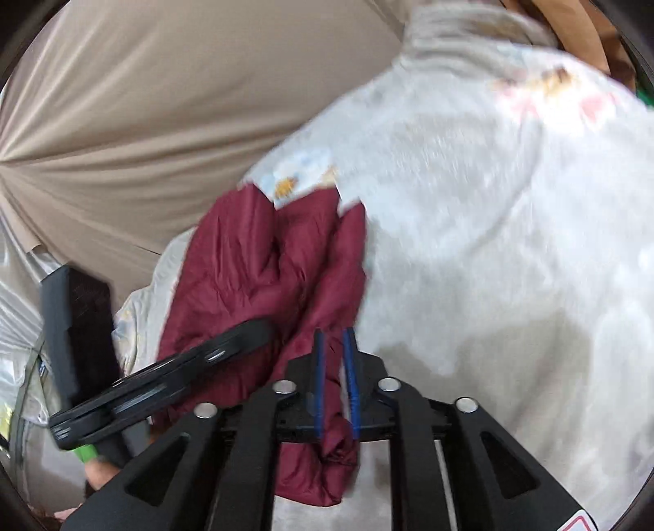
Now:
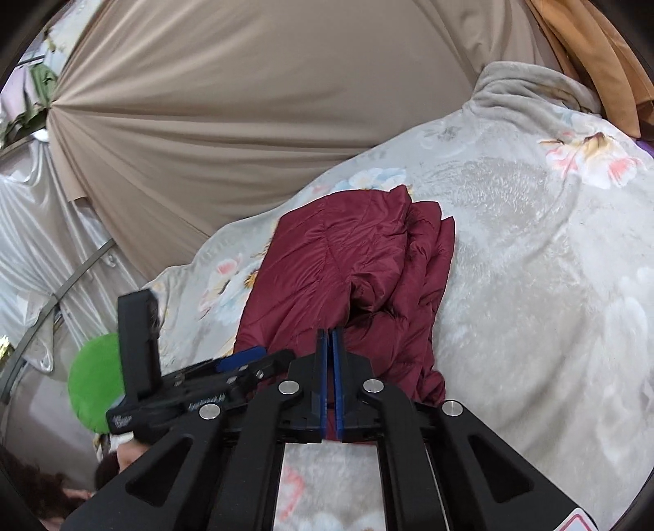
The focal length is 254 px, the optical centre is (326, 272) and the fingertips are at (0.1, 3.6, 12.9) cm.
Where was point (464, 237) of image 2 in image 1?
[389, 224]
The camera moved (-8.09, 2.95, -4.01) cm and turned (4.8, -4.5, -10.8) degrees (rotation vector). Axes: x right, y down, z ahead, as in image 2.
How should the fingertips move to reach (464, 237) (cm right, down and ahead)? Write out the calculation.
In image 1: (389, 224)
Lens distortion: too large to triangulate
Depth by eye: about 27.5 cm
Right of the camera: about 16.8 cm
Down from the camera: about -4.4 cm
Offset = (right, down, depth) - fingertips = (16.8, -4.4, 27.5) - (0.1, 3.6, 12.9) = (16.7, -8.0, 14.6) cm
Between the fingers? no
